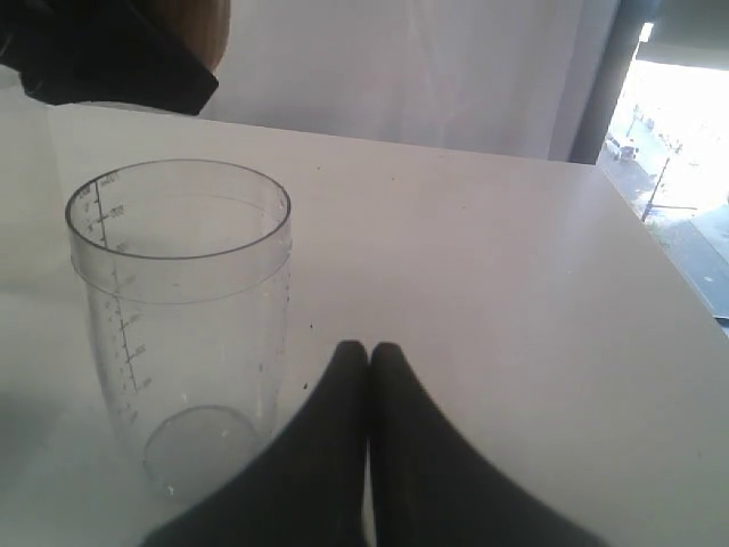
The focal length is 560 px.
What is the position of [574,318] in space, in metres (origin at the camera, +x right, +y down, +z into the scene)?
(0.162, 0.054, 0.431)

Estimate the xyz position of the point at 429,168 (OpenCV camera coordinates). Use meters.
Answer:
(0.080, -0.096, 0.671)

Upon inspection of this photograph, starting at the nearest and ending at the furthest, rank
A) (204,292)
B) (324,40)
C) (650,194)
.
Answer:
(204,292)
(324,40)
(650,194)

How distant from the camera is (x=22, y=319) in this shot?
14.98 inches

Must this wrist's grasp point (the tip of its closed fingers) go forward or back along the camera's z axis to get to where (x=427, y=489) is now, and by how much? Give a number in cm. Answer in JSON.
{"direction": "back", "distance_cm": 5.3}

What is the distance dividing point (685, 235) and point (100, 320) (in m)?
2.11

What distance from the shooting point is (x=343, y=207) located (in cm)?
56.0

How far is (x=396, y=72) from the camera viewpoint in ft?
2.42

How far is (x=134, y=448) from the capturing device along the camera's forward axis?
261mm

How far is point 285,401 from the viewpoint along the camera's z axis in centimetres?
33.5

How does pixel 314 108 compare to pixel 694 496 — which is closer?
pixel 694 496

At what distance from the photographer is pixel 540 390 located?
360 mm

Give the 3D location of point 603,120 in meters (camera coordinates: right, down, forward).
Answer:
(0.322, -0.172, 0.759)

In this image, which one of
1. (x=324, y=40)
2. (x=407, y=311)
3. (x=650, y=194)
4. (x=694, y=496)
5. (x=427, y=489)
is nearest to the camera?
(x=427, y=489)

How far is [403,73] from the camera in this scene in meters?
0.74

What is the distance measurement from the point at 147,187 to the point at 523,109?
615mm

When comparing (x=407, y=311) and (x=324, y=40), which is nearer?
(x=407, y=311)

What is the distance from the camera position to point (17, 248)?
0.42 meters

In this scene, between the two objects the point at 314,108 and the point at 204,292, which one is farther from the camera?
the point at 314,108

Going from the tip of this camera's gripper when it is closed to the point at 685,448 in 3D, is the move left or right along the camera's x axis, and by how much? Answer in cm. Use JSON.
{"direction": "right", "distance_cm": 18.5}

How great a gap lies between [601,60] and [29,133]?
25.60 inches

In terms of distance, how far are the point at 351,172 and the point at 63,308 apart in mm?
337

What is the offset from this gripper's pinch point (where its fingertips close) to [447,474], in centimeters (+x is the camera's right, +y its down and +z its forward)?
(0.9, -0.5, -5.0)

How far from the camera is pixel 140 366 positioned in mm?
223

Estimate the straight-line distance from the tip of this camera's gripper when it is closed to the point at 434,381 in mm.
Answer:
249

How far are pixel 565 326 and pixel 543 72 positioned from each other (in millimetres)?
425

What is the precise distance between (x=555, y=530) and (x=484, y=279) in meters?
0.42
